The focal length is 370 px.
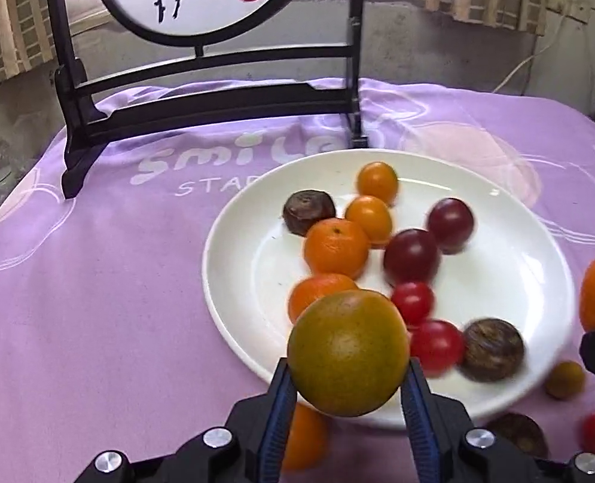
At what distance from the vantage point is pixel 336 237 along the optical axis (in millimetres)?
234

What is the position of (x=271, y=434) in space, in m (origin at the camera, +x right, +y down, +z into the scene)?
(-0.007, 0.046, 0.080)

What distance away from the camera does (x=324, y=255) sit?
0.232 m

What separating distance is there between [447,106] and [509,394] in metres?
0.417

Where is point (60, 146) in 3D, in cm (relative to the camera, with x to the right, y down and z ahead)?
(-36.4, -15.0, 46.2)

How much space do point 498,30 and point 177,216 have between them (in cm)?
104.5

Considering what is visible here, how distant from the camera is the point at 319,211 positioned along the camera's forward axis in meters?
0.276

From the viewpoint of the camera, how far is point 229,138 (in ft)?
1.372

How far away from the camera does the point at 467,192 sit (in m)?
0.299

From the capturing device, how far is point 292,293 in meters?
0.204

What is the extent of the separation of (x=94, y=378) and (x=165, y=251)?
4.58 inches

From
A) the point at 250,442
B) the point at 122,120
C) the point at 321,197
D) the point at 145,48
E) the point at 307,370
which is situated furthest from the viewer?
the point at 145,48

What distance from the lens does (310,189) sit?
12.34 inches

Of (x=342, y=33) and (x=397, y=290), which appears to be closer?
(x=397, y=290)

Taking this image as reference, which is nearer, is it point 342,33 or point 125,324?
point 125,324

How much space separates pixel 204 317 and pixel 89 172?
300 millimetres

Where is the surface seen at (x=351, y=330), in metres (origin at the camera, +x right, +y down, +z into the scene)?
(0.015, 0.025, 0.098)

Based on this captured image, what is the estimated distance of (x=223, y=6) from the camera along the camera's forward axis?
31.7 cm

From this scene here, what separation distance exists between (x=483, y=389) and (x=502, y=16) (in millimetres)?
913

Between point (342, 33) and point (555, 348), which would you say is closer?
point (555, 348)

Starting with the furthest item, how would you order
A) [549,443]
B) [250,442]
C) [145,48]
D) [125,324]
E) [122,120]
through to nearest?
[145,48] > [122,120] > [125,324] > [549,443] > [250,442]

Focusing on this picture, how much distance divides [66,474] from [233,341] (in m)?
0.142

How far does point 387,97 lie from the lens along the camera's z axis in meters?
0.483
